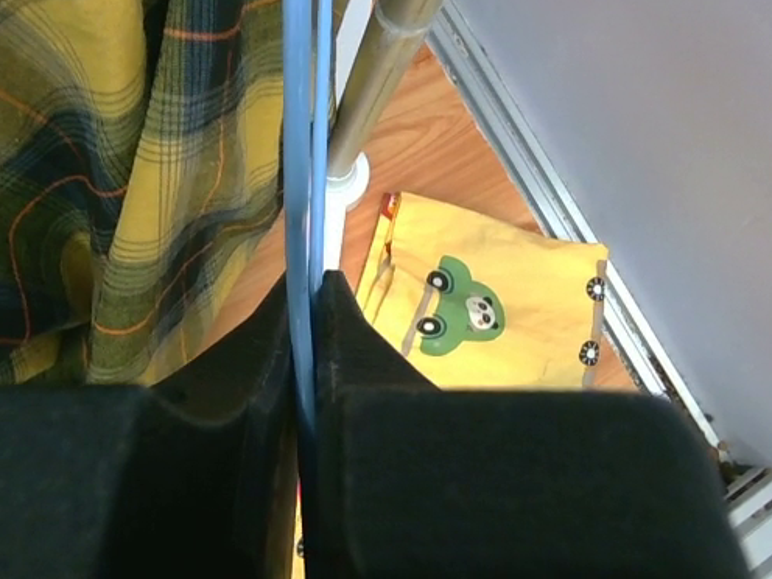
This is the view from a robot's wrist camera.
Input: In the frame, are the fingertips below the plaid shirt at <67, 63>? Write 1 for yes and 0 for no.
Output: 1.
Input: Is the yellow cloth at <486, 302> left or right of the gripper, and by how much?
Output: 11.4 centimetres right or so.
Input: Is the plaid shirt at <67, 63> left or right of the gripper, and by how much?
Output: 8.6 centimetres left or so.
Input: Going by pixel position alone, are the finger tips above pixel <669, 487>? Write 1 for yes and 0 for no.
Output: 1.
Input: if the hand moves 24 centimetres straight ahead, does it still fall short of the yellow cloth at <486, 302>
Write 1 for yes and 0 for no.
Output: 0
